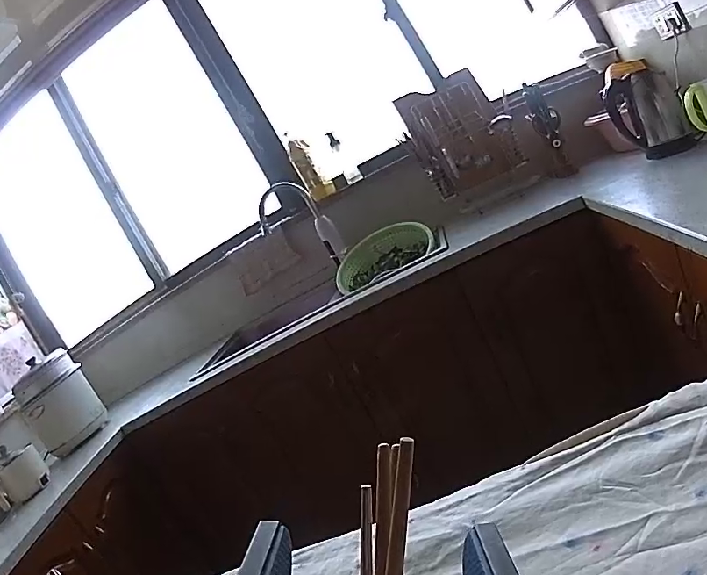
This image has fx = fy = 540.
proximity winner pixel x=395, y=46 vs pixel x=571, y=192: pixel x=571, y=192
proximity winner pixel x=126, y=343 vs pixel x=312, y=565: pixel x=312, y=565
proximity winner pixel x=594, y=343 vs pixel x=355, y=57: pixel x=594, y=343
pixel x=395, y=46–pixel x=594, y=343 distance: 1.27 m
pixel x=139, y=287 depth estimate: 2.18 m
